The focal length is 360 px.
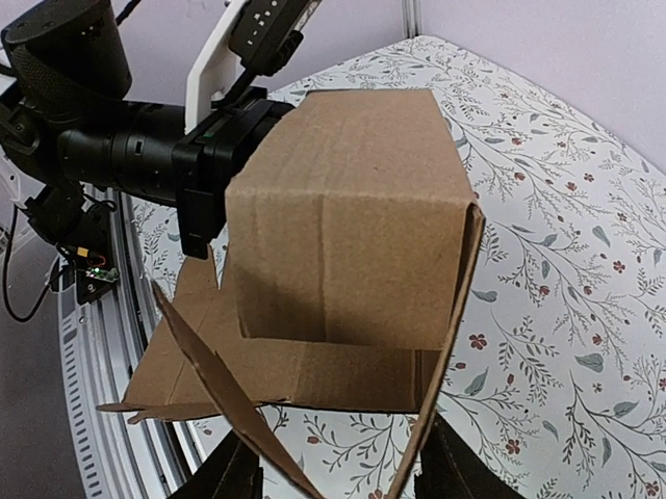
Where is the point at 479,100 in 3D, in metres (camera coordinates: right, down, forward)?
(0.239, -0.244, 0.520)

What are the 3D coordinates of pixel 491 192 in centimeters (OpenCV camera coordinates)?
(19.4, -6.7, 40.5)

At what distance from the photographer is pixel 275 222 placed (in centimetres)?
9.2

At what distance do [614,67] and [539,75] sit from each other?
158mm

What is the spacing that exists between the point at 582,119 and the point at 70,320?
2.774 feet

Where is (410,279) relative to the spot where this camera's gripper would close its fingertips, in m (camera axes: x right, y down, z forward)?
(0.019, -0.044, 0.000)

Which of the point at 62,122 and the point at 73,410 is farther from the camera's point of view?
the point at 73,410

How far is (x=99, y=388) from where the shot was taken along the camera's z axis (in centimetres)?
33.3

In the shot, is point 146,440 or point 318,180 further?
point 146,440

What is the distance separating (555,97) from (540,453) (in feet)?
1.84

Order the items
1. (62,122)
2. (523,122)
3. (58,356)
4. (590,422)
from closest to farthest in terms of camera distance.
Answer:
(62,122)
(590,422)
(58,356)
(523,122)

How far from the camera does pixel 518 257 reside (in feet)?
1.14

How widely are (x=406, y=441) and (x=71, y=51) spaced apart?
34.9cm

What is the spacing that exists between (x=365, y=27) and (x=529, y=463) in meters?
0.81

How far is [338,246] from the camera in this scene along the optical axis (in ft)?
0.30

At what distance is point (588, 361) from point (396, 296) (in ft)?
0.99

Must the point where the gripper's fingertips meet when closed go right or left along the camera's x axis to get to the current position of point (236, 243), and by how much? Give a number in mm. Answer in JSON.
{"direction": "left", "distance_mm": 28}

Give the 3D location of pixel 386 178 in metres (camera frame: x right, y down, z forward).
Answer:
(0.014, -0.018, 0.092)

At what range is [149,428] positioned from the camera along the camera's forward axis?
0.990ft

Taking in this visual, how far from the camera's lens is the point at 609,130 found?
44.1 cm

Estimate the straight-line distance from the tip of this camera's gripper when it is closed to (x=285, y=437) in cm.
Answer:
23.0

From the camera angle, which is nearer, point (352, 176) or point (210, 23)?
point (352, 176)

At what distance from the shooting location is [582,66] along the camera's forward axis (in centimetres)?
42.7

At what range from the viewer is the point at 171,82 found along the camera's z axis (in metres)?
0.56

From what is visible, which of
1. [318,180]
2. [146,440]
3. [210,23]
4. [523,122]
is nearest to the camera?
[318,180]

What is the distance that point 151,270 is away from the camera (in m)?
0.42

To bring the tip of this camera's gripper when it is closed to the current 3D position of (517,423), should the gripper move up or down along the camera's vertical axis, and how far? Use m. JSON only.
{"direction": "down", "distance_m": 0.101}
